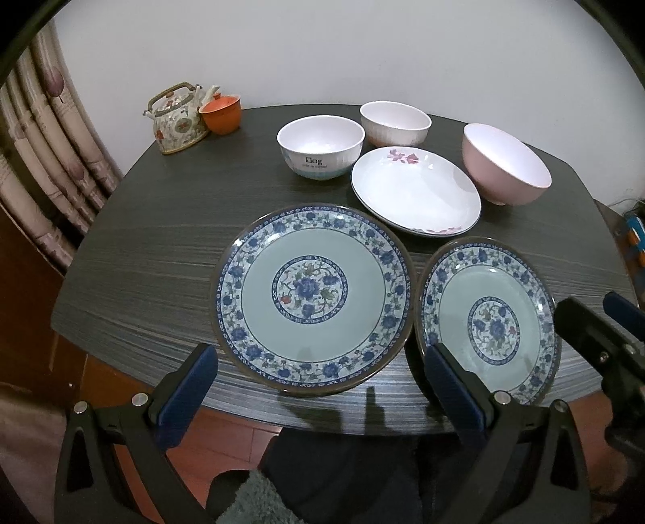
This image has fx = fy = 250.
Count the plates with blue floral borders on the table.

There are two plates with blue floral borders.

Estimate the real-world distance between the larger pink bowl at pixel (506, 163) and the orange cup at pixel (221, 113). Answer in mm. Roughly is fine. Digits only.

516

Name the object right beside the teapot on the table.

A small orange pot or cup

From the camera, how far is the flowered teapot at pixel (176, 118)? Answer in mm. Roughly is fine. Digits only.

361

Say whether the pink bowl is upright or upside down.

Upright

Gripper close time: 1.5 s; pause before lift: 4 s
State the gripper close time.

The gripper close time is 1.5 s.

